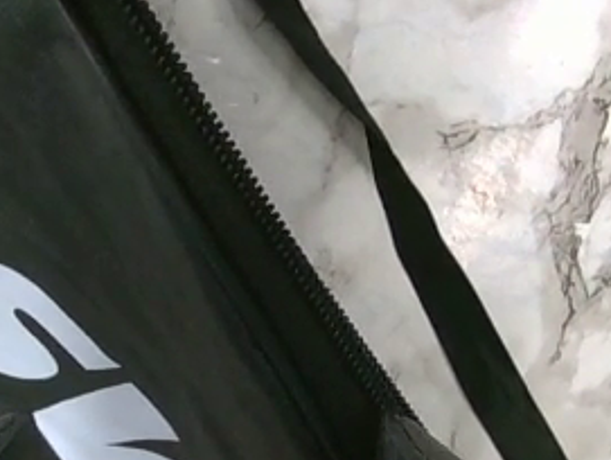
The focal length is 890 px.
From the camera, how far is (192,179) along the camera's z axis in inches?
5.53

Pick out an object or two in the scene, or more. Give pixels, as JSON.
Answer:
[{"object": "black bag", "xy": [37, 71]}]

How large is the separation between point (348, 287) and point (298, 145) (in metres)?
0.05

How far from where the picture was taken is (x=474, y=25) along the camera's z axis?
0.977 feet

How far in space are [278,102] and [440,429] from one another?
0.388ft

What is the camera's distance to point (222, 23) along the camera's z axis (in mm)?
286

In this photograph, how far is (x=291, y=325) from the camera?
0.487 feet

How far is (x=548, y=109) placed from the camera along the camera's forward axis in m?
0.30

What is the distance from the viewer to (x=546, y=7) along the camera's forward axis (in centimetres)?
30.2

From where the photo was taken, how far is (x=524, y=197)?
0.30 metres

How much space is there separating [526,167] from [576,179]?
17 millimetres

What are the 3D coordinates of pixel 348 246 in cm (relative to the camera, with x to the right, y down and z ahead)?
(1.3, 0.6, 28.8)

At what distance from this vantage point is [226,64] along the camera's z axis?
0.937ft

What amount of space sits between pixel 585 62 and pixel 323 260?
108mm

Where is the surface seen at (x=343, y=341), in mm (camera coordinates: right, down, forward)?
(6, 19, 152)
